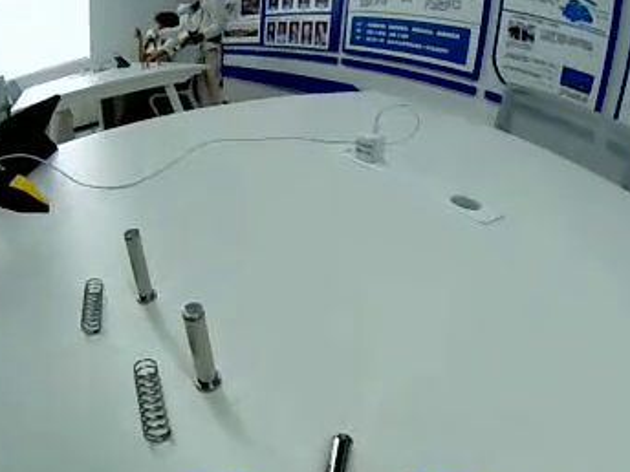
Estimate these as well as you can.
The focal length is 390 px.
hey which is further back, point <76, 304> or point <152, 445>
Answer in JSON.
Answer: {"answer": "point <76, 304>"}
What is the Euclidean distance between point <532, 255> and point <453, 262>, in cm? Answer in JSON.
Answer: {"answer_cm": 10.6}
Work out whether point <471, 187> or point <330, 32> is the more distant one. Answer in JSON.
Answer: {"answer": "point <330, 32>"}
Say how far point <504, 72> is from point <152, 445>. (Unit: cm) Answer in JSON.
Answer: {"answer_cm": 233.3}
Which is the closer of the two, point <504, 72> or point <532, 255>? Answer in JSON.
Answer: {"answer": "point <532, 255>"}
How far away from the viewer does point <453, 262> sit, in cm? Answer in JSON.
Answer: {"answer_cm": 34.1}
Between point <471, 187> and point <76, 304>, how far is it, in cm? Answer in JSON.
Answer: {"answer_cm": 49.9}
